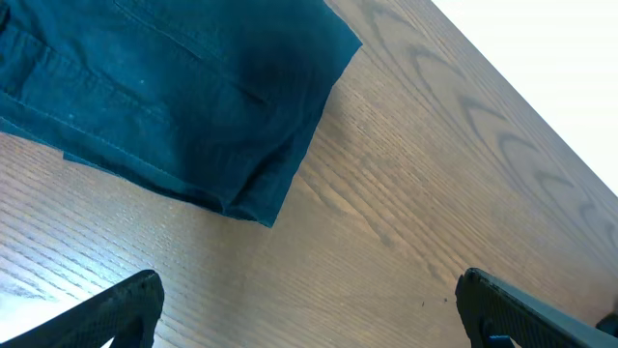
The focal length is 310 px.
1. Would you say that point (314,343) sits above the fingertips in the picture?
no
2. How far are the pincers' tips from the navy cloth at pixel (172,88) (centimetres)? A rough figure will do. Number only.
22
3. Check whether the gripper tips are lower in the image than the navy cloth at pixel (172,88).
yes
